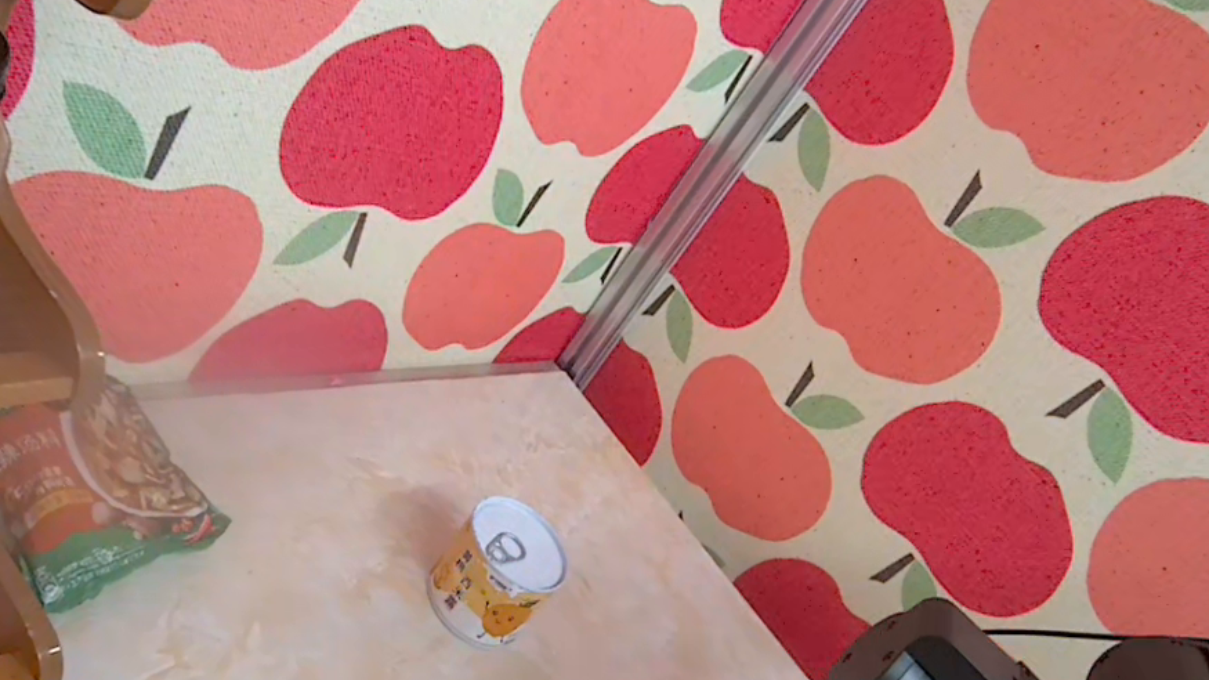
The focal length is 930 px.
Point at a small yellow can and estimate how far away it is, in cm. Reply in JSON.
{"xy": [500, 568], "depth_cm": 58.6}
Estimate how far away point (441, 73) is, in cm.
62.3
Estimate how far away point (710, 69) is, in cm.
81.0
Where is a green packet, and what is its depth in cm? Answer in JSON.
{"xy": [96, 505], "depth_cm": 48.5}
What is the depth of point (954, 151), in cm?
77.6
